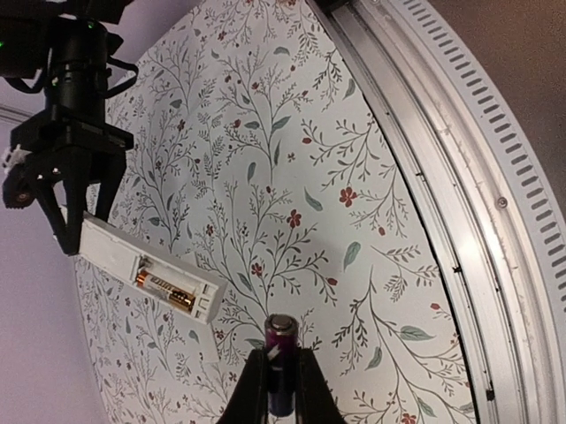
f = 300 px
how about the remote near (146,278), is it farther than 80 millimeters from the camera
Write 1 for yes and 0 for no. 1
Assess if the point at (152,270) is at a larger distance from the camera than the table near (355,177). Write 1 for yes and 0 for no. 0
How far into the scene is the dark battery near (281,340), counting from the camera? 8.2 centimeters
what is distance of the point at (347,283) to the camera 28.4 centimeters
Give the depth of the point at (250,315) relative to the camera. 33.5 centimeters
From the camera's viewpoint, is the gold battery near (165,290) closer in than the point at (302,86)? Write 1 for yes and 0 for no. 1
